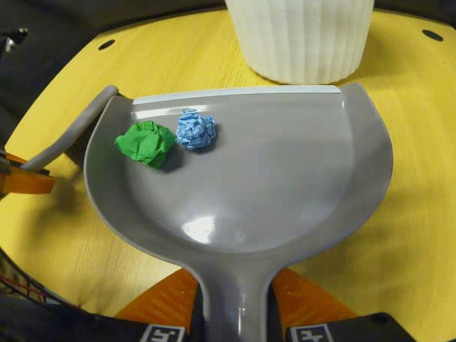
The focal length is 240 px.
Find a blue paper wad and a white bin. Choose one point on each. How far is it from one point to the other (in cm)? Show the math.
Blue paper wad: pixel (196, 130), depth ≈ 17.1 cm
White bin: pixel (296, 3), depth ≈ 16.7 cm
Difference across the image ≈ 15.5 cm
Depth difference = 17.1 - 16.7 = 0.4 cm
Straight-line distance = √(difference across the image² + depth difference²) = √(15.5² + 0.4²) = 15.5 cm
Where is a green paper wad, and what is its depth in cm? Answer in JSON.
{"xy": [146, 143], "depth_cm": 17.0}
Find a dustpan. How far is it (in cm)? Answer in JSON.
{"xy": [249, 179], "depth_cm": 16.4}
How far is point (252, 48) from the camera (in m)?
0.246
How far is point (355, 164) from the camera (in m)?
0.155
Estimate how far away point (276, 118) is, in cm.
18.0
